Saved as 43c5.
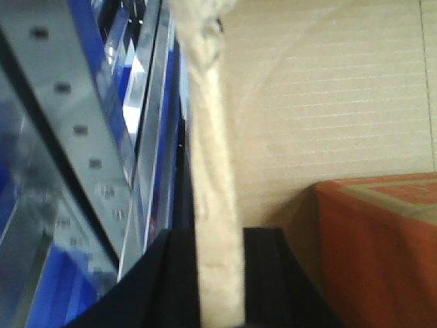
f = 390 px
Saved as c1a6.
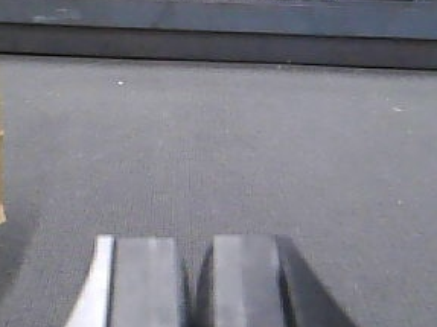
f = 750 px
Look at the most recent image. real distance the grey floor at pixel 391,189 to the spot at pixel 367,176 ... 2.8 cm.
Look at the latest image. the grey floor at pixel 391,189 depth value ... 61.8 cm.
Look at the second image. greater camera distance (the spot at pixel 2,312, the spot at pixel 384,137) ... The spot at pixel 384,137.
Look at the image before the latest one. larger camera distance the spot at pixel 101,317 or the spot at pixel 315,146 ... The spot at pixel 315,146.
